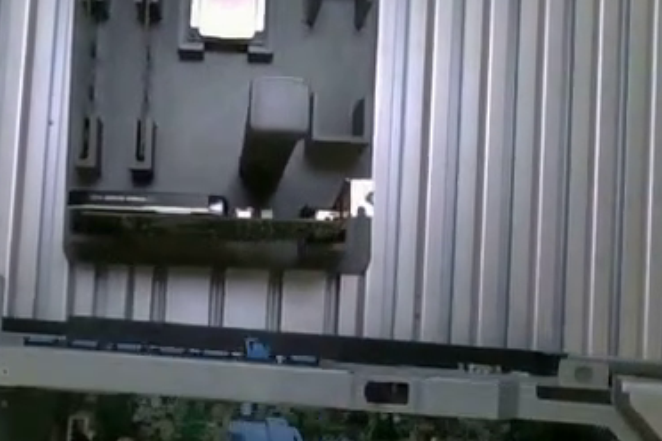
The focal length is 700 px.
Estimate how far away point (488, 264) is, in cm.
47.9
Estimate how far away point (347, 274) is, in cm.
47.7
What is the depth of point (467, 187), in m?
0.48
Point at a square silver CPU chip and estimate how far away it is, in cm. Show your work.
Position in the image: (226, 6)
Edge pixels: (191, 8), (264, 8)
Span in the image = 264 − 191 = 73 px
Real span ≈ 4.8 cm
Depth = focal length × real span ÷ span in the image = 700 × 4.8 ÷ 73 = 46.0 cm
